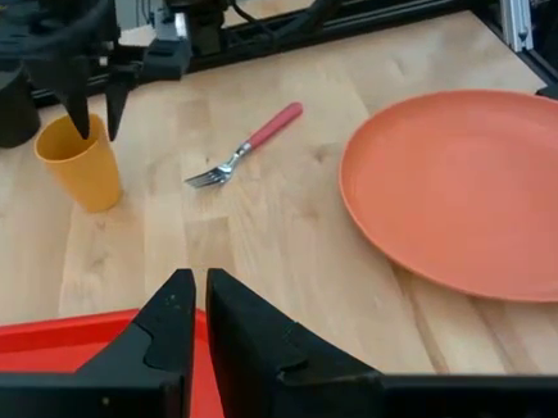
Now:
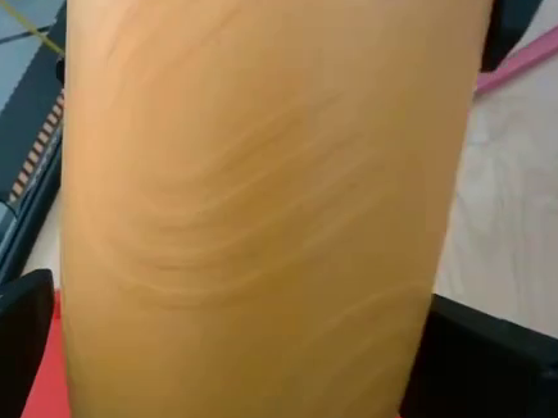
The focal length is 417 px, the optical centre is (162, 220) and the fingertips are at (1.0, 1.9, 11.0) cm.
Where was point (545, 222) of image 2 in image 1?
[293, 223]
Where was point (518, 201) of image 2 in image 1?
[279, 210]
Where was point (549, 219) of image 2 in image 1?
[296, 221]
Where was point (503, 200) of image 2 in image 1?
[270, 211]
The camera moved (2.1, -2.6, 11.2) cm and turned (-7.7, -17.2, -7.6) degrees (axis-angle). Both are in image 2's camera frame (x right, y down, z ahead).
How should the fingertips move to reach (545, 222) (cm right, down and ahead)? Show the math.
In image 1: (293, 223)
Lens distortion: small
Corrected for the turn = (293, 223) rotated by (7.7, 17.2, 7.6) degrees = (453, 192)
Parallax in x = 453 − 545 = -92 px
Pixels from centre = 453 − 162 = 291 px
Depth = (focal length × move right − pixels from centre × move ahead) / parallax = (417 × 2.1 − 291 × 11.2) / (-92) = (875.7 − 3259.2) / (-92) = -2383.5 / (-92) = 25.9 cm
Right of the camera ≈ 24.2 cm
Down from the camera ≈ 0.1 cm
Offset = (right, down, depth) − fingertips = (24.2, 0.1, 25.9) − (1.0, 1.9, 11.0) = (23.2, -1.8, 14.9) cm
If I closed now, would that point be between the fingertips? no
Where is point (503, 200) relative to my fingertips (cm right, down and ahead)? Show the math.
In image 1: (270, 211)
Lens distortion: small
Corrected for the turn = (270, 211) rotated by (7.7, 17.2, 7.6) degrees = (426, 175)
Parallax in x = 426 − 503 = -77 px
Pixels from centre = 426 − 162 = 264 px
Depth = (focal length × move right − pixels from centre × move ahead) / parallax = (417 × 2.1 − 264 × 11.2) / (-77) = (875.7 − 2956.8) / (-77) = -2081.1 / (-77) = 27.0 cm
Right of the camera ≈ 22.4 cm
Down from the camera ≈ -1.3 cm
Offset = (right, down, depth) − fingertips = (22.4, -1.3, 27.0) − (1.0, 1.9, 11.0) = (21.4, -3.2, 16.0) cm
If I closed now, would that point be between the fingertips? no
